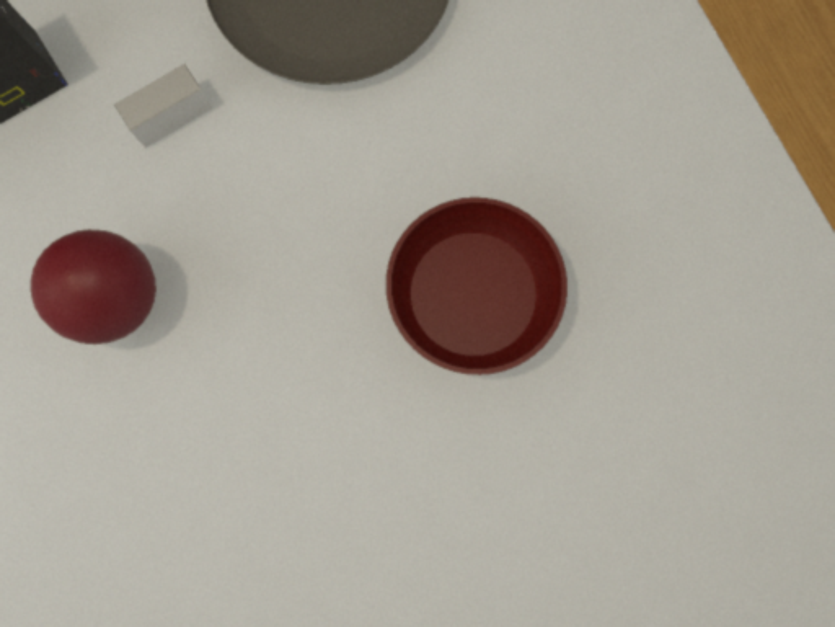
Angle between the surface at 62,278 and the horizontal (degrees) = 7 degrees
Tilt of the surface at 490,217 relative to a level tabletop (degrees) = 65 degrees
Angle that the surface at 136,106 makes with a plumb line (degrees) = 90 degrees
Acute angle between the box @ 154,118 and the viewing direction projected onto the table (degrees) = 58 degrees
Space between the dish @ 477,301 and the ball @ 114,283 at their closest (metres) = 0.135 metres
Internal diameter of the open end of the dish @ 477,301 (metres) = 0.099 metres
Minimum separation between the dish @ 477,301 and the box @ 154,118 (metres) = 0.157 metres
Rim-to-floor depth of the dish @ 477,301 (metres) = 0.026 metres
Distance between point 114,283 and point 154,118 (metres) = 0.117 metres
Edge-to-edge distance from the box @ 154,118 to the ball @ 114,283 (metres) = 0.067 metres
